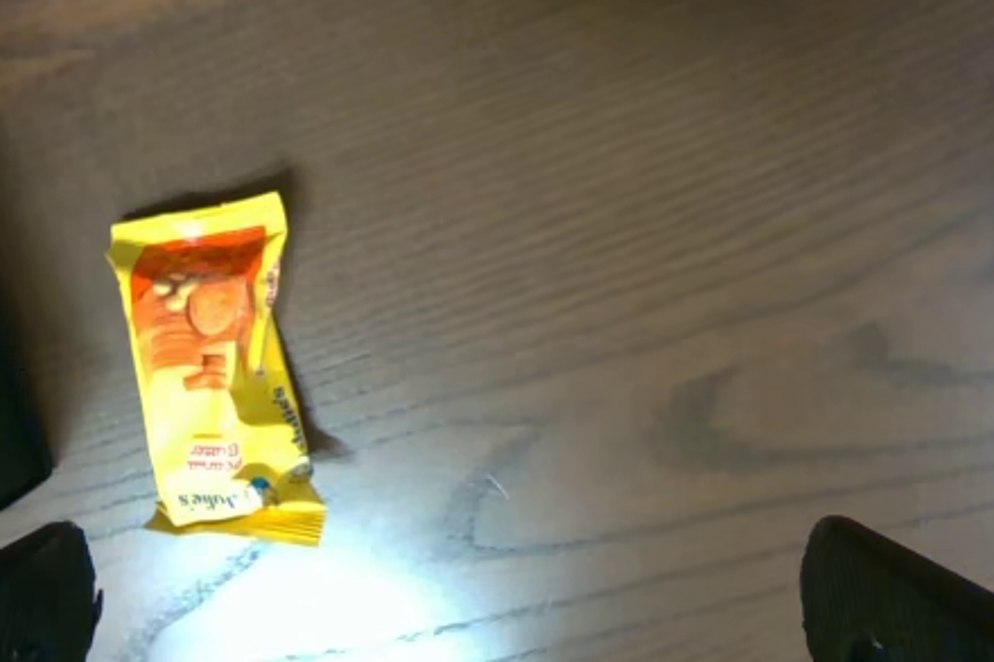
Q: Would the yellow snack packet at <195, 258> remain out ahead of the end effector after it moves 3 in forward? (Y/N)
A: Y
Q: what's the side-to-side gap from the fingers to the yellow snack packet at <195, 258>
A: left: 8.2 cm
